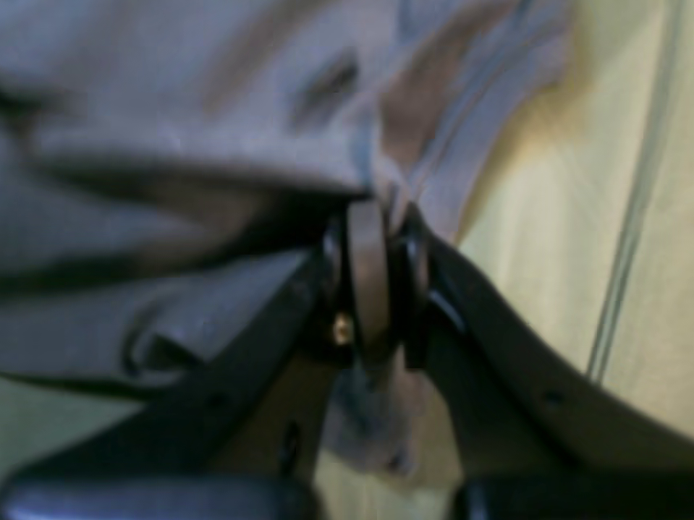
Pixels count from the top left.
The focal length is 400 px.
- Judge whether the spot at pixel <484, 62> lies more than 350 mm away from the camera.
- No
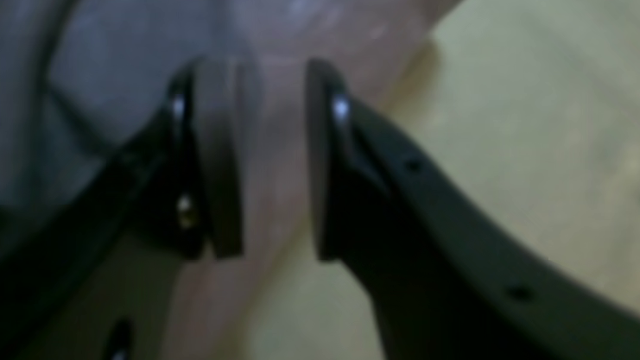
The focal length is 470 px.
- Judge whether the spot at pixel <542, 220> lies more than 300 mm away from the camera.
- No
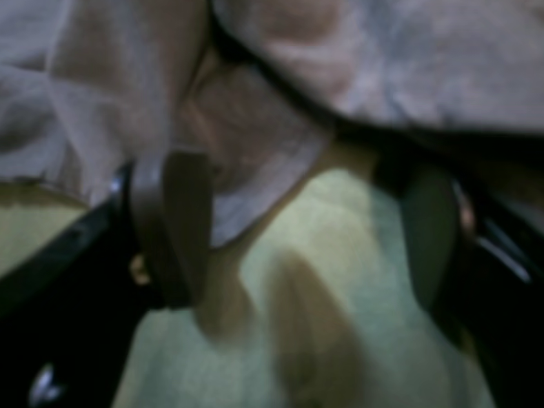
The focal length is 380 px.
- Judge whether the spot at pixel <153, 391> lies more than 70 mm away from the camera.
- Yes
